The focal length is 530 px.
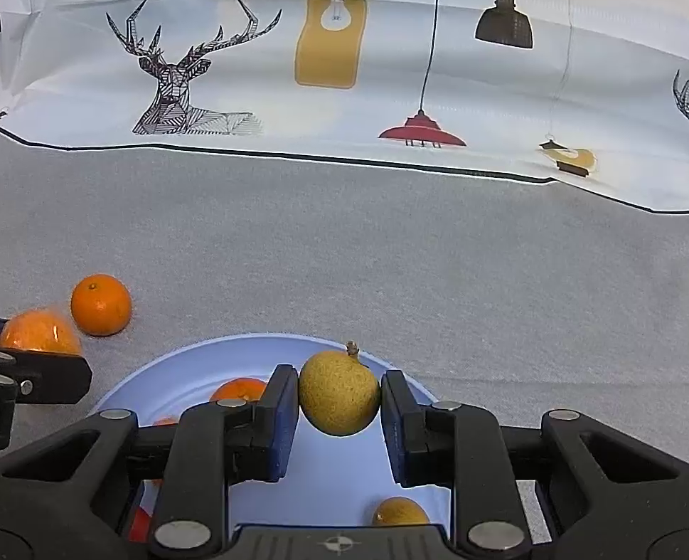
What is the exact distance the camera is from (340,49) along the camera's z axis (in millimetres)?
489

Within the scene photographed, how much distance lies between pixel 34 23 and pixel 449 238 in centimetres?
51.8

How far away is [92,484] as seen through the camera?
6.7 centimetres

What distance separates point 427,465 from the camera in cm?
9.9

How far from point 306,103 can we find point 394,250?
21.1 cm

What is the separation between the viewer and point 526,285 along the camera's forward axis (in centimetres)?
36.1

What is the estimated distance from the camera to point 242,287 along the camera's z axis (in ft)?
1.129

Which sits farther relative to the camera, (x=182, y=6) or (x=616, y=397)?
(x=182, y=6)

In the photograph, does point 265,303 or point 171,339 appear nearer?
point 171,339

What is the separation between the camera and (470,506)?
6.6cm

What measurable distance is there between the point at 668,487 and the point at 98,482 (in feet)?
0.270

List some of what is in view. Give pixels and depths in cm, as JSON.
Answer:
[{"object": "plate", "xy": [175, 377], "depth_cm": 26.8}, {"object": "small yellow-brown longan", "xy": [339, 393], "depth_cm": 13.5}]

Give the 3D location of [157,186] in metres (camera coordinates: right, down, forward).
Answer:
(-0.152, -0.075, 0.408)

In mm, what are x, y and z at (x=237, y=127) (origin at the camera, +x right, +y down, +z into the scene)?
(-100, -143, 479)

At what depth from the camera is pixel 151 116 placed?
49.3cm

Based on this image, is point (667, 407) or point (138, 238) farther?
point (138, 238)

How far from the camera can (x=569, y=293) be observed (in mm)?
358

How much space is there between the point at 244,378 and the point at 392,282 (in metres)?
0.135
